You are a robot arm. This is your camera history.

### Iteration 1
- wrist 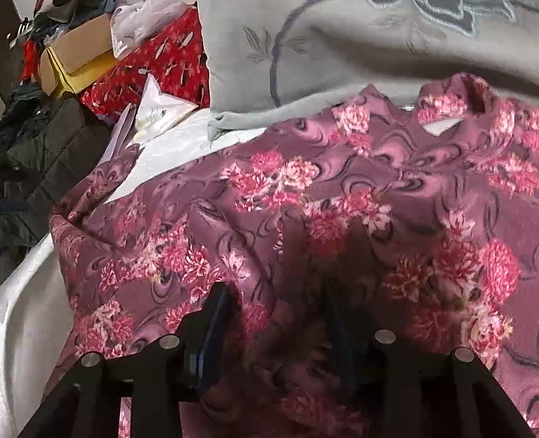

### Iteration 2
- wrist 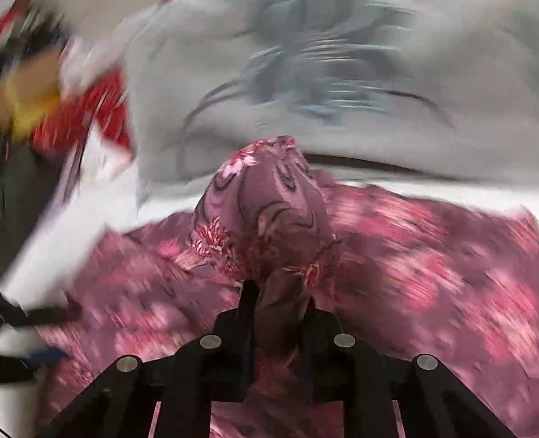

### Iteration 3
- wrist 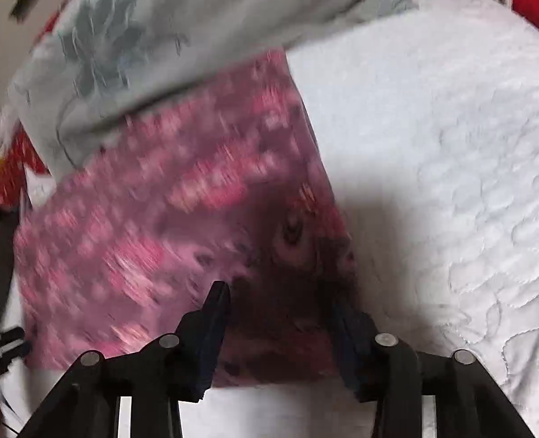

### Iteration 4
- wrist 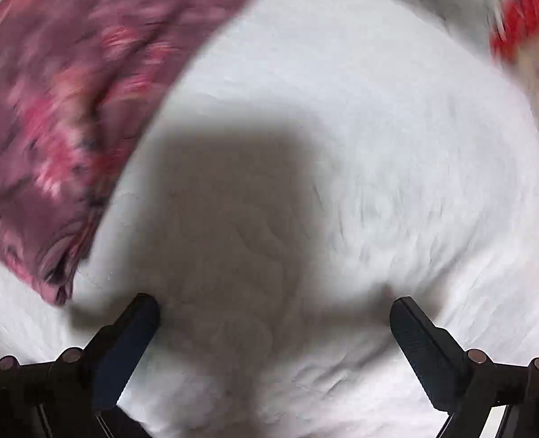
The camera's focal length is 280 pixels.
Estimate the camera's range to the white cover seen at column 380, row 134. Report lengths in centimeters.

14.2

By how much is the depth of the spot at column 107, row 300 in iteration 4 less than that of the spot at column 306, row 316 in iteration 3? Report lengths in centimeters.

2.3

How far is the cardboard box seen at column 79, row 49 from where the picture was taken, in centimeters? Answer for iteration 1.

56.7

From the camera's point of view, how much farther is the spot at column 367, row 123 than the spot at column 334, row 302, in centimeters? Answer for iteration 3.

6.1

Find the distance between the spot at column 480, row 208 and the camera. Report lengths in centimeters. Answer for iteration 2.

19.8

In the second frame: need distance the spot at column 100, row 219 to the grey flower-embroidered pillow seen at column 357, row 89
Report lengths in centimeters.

40.8

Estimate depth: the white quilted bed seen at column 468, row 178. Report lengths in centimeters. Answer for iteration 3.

11.3

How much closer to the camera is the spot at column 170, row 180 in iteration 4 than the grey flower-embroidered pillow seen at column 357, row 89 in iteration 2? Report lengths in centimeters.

9.6

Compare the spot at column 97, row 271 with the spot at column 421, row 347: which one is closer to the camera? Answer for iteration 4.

spot at column 421, row 347

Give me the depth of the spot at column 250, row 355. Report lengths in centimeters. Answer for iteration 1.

9.8

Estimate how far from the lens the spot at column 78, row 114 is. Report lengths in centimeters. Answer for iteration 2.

53.0

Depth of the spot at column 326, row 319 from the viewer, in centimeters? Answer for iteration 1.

9.7

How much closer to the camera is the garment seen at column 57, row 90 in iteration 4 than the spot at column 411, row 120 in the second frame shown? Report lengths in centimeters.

12.3

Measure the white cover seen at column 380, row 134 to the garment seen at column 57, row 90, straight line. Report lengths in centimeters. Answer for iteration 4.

16.8

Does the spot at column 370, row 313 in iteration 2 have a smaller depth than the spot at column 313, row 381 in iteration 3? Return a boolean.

false

